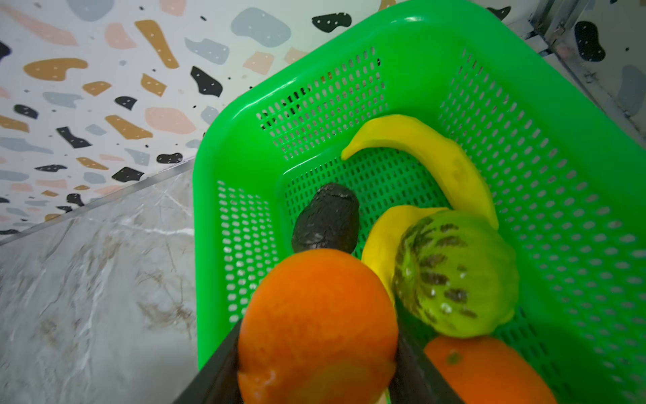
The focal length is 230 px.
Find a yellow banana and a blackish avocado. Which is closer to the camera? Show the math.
Yellow banana: pixel (400, 132), depth ≈ 22.6 cm
Blackish avocado: pixel (326, 228), depth ≈ 18.8 cm
Compare the depths: 18.8 < 22.6
Closer to the camera: blackish avocado
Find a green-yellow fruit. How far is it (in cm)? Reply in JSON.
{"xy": [456, 272], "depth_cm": 12.7}
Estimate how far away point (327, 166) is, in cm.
27.1
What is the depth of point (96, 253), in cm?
38.1
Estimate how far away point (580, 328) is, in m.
0.149
